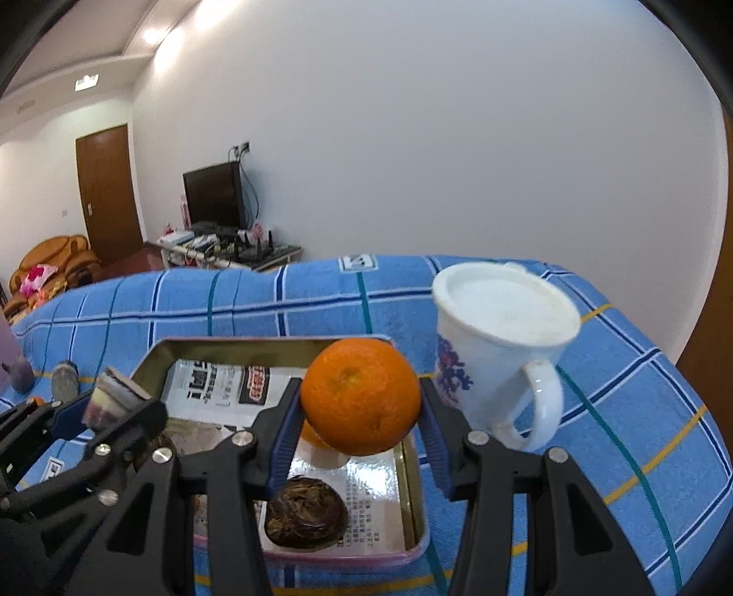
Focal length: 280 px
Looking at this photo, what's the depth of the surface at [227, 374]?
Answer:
approximately 8.5 inches
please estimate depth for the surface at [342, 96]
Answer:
approximately 39.4 inches
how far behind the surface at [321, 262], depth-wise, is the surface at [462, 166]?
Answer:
approximately 24.7 inches
